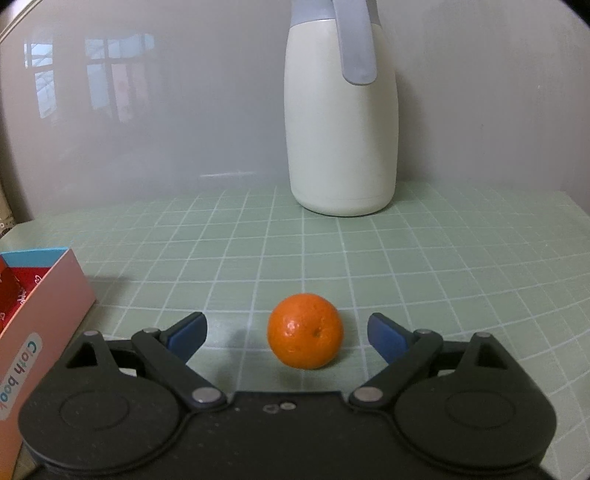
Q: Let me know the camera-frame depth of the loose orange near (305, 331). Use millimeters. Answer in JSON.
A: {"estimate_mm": 137}
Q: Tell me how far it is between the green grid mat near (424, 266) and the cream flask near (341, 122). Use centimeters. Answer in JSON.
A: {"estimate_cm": 15.2}
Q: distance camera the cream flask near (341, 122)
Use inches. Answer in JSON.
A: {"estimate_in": 9.3}
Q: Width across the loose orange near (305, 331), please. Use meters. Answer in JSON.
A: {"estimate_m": 0.042}
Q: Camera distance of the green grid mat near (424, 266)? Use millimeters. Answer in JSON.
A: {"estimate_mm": 219}
